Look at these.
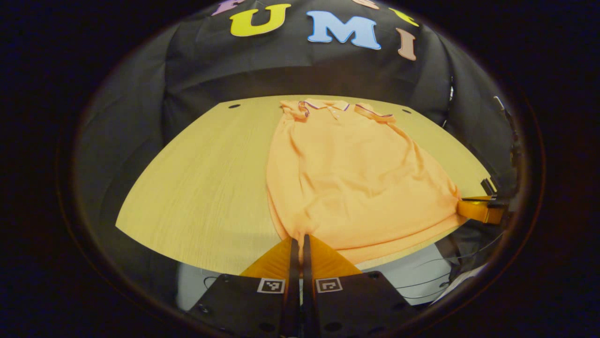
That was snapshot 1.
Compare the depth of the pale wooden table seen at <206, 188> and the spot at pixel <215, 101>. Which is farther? spot at pixel <215, 101>
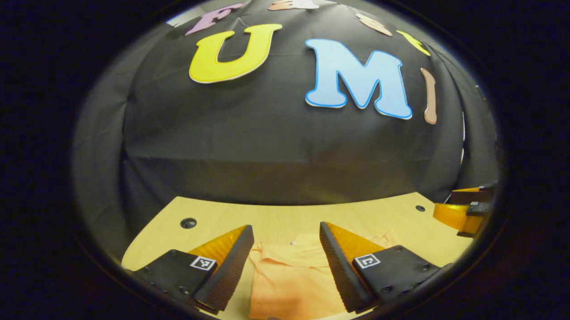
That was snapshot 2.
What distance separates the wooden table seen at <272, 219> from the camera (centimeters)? 39.9
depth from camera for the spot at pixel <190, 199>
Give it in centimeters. 45.1
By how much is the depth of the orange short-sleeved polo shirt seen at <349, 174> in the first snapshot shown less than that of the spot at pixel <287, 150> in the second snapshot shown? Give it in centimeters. 18.2
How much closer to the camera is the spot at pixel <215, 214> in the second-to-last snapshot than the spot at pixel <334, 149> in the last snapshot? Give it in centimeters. 23.2
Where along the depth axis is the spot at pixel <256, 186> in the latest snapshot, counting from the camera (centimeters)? 45.2
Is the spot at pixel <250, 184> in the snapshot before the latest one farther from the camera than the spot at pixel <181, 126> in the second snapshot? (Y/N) N.
